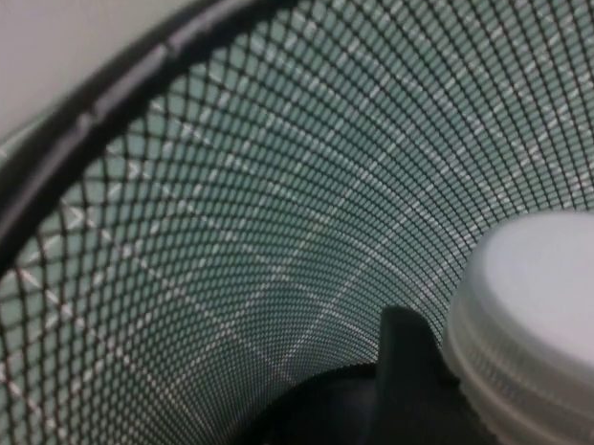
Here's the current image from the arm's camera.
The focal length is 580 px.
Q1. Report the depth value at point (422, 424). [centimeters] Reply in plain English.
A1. From where the picture was taken, point (422, 424) is about 7.2 cm away.

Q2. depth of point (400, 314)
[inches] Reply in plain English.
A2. Point (400, 314) is at a depth of 4.5 in.

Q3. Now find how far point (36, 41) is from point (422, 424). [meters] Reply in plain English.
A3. Point (422, 424) and point (36, 41) are 0.334 m apart.

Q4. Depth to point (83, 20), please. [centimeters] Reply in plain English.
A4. The z-distance from the camera to point (83, 20) is 34.6 cm.

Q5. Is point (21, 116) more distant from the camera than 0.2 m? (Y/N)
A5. Y.

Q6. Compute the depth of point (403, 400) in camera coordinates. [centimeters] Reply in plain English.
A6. Point (403, 400) is at a depth of 7.9 cm.

